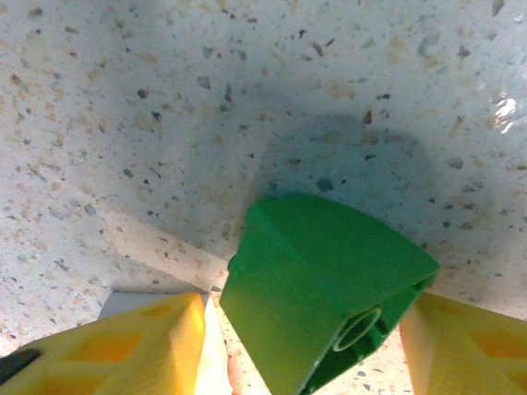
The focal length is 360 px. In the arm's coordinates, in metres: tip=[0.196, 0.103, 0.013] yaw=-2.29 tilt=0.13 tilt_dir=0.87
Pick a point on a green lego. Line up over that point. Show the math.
Green lego: at (325, 280)
Where the gripper would land: (302, 311)
Error right in the picture ≈ 0.007 m
Error up in the picture ≈ 0.029 m
Picture right, in the arm's axes = (cos(yaw), sin(yaw)) = (cos(-2.29), sin(-2.29)) = (-0.659, -0.752)
Picture up, in the arm's axes = (-sin(yaw), cos(yaw)) = (0.752, -0.659)
Move = error right * picture right + error up * picture up = 0.007 * (-0.659, -0.752) + 0.029 * (0.752, -0.659) = (0.017, -0.024) m
Goal = tip + move = (0.196, 0.103) + (0.017, -0.024) = (0.213, 0.079) m
Length of the move = sqrt(0.017^2 + (-0.024)^2) = 0.029 m
Lined up to begin with (within 0.02 m)? 0.029 >= 0.02, so no
